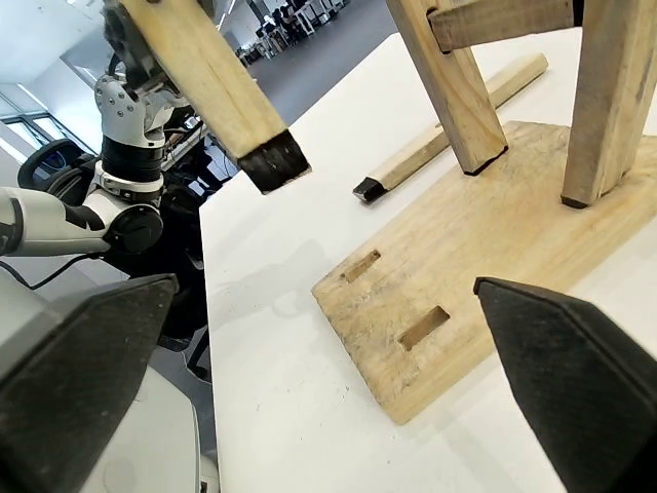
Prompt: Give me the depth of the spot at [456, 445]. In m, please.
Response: 0.164 m.

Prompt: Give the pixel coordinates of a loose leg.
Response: [452, 140]

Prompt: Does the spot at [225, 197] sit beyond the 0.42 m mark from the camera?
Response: Yes.

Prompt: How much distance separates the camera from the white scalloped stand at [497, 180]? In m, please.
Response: I don't see any white scalloped stand in this image.

